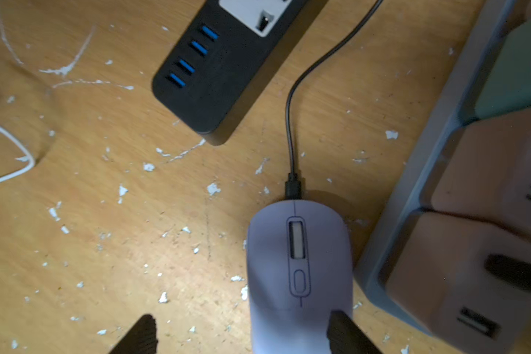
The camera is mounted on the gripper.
Horizontally speaking, is the wireless mouse at pixel (299, 252) right of the tool tip? Answer yes or no. Answer: Yes
How much up-down offset separates the black power strip from the TCP's approach line in the tool frame? Answer: 8.8 cm up
I want to know how far the wireless mouse at pixel (299, 252) is from the camera. Answer: Approx. 13.0 cm
